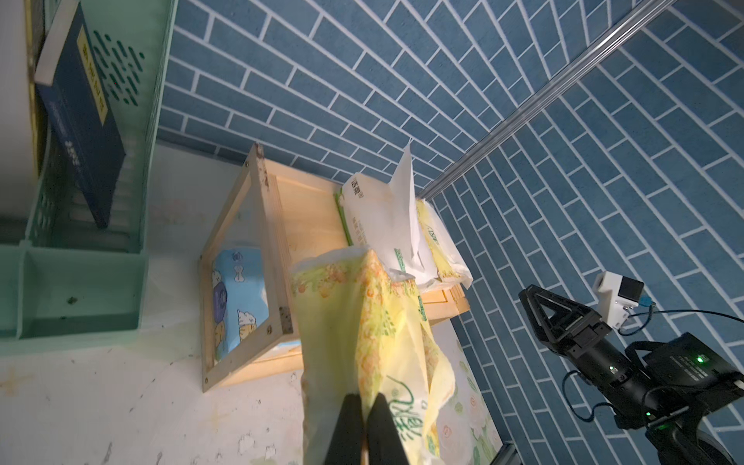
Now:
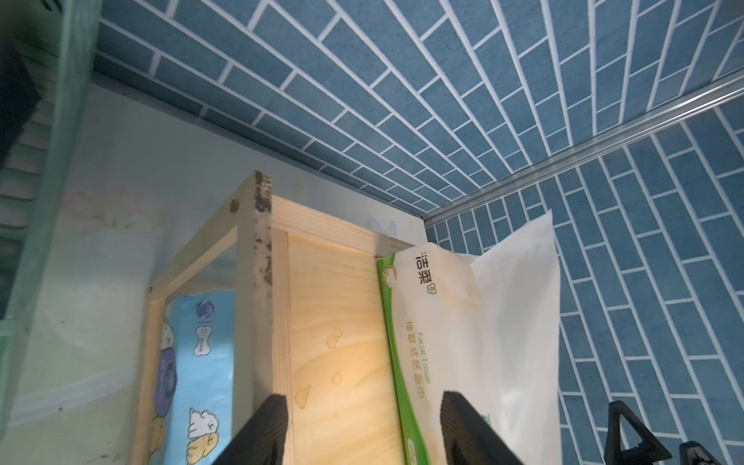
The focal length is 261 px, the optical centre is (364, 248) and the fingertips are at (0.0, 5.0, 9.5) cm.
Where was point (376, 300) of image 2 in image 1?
[337, 215]
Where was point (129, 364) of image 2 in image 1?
[195, 304]
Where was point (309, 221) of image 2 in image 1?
[288, 171]
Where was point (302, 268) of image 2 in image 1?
[287, 193]
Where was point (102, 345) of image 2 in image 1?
[179, 293]
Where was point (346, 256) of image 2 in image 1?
[314, 192]
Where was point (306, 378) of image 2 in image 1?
[294, 239]
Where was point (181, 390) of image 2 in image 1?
[230, 301]
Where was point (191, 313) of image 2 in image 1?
[229, 258]
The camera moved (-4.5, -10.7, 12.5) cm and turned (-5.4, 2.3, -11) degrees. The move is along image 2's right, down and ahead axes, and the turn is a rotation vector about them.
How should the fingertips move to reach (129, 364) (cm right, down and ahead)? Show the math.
Same point in image 1: (195, 304)
Lens distortion: small
Corrected for the turn = (195, 304) rotated by (5.4, -2.3, 11) degrees = (176, 245)
Shift in y = 245 - 364 = -119 px
Pixels from centre = 245 - 248 = -3 px
Depth = (focal length · move down - pixels from centre · move ahead) / shift = (261 · (-10.7) - (-3) · 12.5) / (-119) = (-2792.7 - (-37.5)) / (-119) = -2755.2 / (-119) = 23.2 cm
Right of the camera ≈ -20.9 cm
Down from the camera ≈ 9.6 cm
Offset = (right, down, depth) - fingertips = (-20.9, 9.6, 23.2) - (0.0, 5.0, 9.5) = (-20.9, 4.6, 13.7) cm
Is that point where the fingertips would close? no
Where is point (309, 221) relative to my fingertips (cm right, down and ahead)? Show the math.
Same point in image 1: (288, 171)
Lens distortion: small, but non-square pixels can throw off triangulation
Depth ≈ 15.9 cm
Right of the camera = (x - centre x) · depth / focal length = (309 - 364) · 15.9 / 261 = -3.4 cm
Down from the camera = (y - centre y) · depth / focal length = (221 - 248) · 15.9 / 261 = -1.6 cm
Offset = (right, down, depth) - fingertips = (-3.4, -1.6, 15.9) - (0.0, 5.0, 9.5) = (-3.4, -6.6, 6.4) cm
Is that point where the fingertips would close? no
